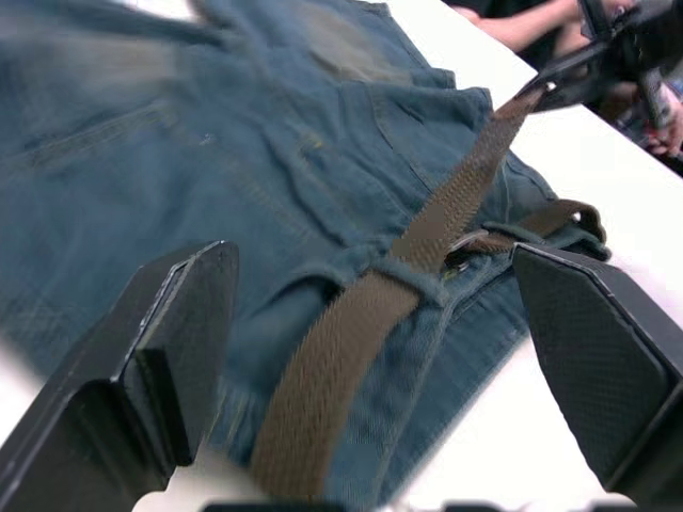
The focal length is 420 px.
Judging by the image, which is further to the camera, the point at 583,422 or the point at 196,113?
the point at 196,113

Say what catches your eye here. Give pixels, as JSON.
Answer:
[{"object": "belt", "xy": [427, 228]}]

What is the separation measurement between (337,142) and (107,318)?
0.321 metres

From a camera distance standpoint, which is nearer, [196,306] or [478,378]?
[196,306]

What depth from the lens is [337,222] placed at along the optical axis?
291mm

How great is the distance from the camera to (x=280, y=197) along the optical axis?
0.944 feet

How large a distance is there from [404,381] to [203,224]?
0.475 feet

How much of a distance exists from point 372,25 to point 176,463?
638mm

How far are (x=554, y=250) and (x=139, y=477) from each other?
9.0 centimetres

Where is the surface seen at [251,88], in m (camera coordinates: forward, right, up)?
(0.367, -0.079, 0.146)

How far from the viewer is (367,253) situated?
0.276 m

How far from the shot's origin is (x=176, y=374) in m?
0.064

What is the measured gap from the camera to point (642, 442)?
6.2cm

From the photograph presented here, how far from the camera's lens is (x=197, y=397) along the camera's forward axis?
0.073m

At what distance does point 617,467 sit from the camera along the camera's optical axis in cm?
6.7

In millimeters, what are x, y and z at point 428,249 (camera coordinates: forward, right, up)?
(253, 52, 3)

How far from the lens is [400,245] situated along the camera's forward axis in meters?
0.257

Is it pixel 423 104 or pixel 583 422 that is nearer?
pixel 583 422
